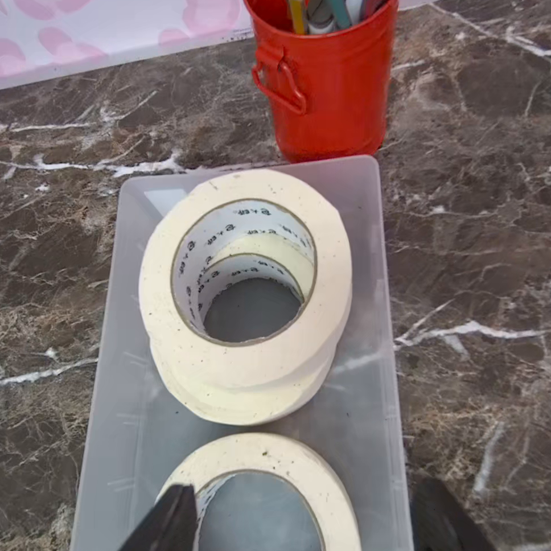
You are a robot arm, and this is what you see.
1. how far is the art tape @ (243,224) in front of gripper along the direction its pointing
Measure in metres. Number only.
0.170
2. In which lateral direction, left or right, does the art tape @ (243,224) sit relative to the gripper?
left
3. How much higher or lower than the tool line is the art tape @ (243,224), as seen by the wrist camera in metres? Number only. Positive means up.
0.014
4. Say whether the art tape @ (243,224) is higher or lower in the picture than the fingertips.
higher
